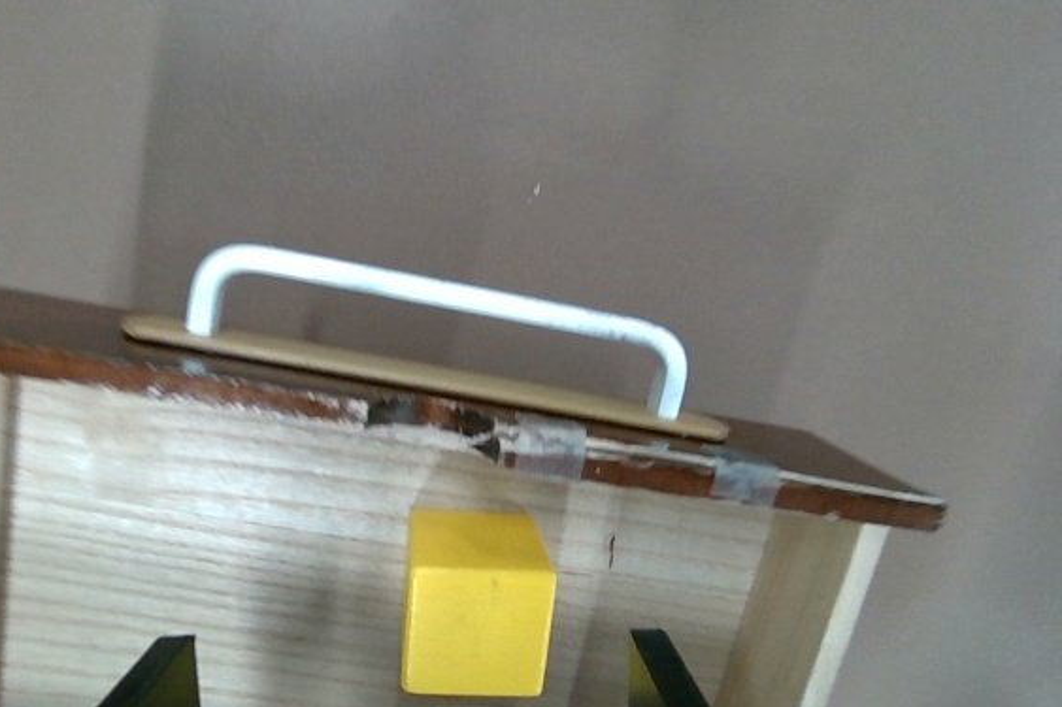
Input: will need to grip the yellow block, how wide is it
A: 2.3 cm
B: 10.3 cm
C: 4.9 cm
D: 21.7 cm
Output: C
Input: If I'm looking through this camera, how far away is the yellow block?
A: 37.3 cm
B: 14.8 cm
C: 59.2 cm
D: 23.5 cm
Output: D
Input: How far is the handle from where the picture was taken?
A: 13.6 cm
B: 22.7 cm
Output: B
